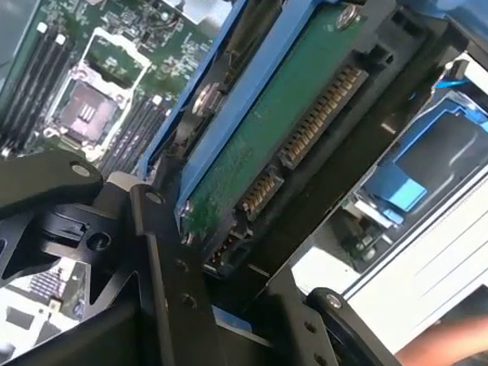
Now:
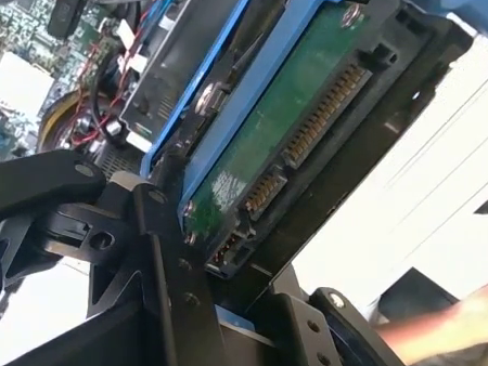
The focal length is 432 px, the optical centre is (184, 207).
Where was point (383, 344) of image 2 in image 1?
on the gripper
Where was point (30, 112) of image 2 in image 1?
hidden
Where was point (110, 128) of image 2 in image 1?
hidden
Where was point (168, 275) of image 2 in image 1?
on the gripper
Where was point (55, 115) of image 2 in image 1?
hidden
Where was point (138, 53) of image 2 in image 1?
hidden
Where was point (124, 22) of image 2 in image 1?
hidden
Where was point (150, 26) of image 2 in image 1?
hidden
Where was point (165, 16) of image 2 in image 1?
hidden
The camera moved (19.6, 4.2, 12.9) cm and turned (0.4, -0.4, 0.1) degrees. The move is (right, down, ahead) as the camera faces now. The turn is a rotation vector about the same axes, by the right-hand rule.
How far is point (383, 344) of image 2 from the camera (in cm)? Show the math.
Same point in image 1: it moves with the camera, so can't triangulate
Estimated depth ≈ 10.9 cm
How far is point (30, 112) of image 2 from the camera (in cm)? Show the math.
Same point in image 1: hidden, so can't triangulate
Estimated depth ≈ 39.9 cm
